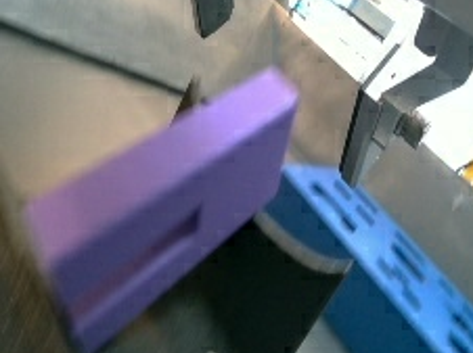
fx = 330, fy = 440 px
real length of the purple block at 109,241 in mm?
96mm
